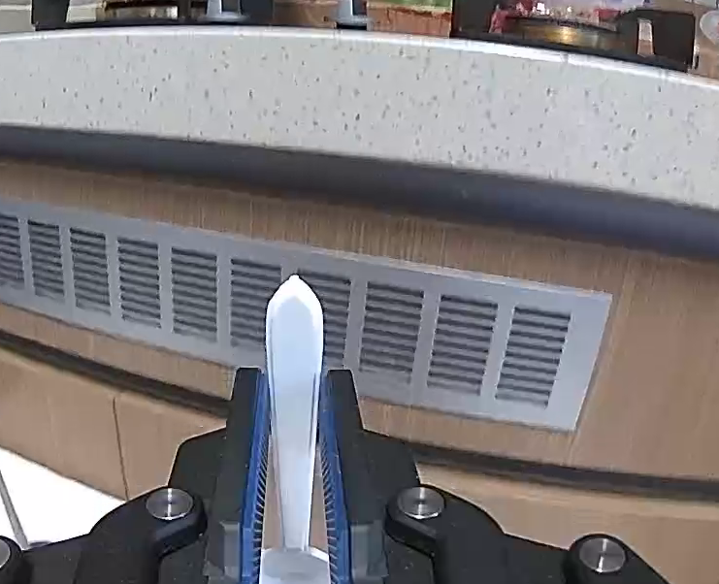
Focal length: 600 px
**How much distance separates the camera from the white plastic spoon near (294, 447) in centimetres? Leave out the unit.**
12.6

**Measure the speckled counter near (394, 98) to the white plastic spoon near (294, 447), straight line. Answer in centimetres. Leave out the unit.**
16.7

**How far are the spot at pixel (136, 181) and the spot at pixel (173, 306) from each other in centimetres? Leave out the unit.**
7.6

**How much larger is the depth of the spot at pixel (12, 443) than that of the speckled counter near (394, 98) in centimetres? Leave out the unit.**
19.5

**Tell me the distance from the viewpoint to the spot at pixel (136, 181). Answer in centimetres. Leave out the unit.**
31.5

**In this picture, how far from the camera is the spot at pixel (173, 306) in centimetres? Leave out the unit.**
33.8

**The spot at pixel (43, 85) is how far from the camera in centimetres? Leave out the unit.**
27.9

